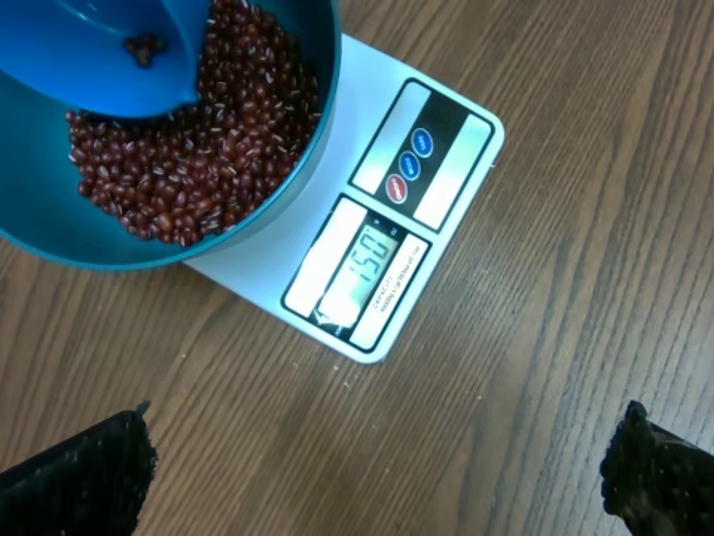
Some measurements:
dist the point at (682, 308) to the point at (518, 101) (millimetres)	145
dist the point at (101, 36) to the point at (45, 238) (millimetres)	94
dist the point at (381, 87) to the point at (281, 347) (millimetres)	152
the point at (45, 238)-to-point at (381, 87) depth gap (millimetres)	63
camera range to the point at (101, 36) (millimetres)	219
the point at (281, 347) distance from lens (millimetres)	270
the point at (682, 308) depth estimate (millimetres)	247
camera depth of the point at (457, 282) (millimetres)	262
